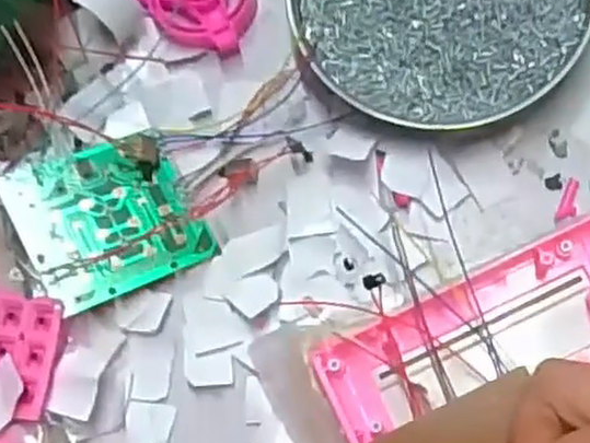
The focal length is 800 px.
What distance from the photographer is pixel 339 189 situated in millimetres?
362

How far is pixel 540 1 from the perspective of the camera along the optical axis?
34.9 centimetres

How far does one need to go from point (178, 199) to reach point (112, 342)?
7.0cm

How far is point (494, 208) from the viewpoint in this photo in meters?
0.352

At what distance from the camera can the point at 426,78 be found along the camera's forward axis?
364mm

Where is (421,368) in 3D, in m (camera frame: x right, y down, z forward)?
(0.050, 0.058, 0.310)

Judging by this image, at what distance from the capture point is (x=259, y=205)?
14.63 inches

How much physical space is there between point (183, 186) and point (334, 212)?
2.76 inches

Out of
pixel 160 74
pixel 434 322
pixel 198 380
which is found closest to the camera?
pixel 434 322

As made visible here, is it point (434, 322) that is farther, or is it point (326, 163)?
point (326, 163)

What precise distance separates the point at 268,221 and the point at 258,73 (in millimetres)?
74

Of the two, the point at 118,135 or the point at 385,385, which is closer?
the point at 385,385

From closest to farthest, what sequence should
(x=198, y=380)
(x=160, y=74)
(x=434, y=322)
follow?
1. (x=434, y=322)
2. (x=198, y=380)
3. (x=160, y=74)

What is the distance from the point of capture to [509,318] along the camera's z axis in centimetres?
30.8

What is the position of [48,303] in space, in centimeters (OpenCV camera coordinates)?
(-10.2, 3.6, 35.4)

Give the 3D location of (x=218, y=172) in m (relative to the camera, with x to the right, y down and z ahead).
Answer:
(-0.033, -0.022, 0.378)

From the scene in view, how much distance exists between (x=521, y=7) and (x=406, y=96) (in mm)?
64

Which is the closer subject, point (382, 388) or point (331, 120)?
point (382, 388)

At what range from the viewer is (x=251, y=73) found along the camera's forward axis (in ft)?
1.289

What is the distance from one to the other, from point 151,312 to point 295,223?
0.243 ft

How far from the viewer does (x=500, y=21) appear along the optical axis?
0.355 m

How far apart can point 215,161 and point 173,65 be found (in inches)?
2.09

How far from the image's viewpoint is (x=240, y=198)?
1.228ft
